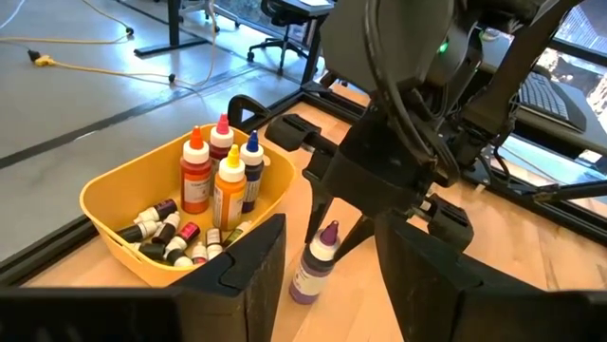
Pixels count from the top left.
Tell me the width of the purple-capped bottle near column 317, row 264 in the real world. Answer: 3.1 cm
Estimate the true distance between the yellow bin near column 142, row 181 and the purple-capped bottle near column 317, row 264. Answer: 21.9 cm
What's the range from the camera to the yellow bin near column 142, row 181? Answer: 34.9 cm
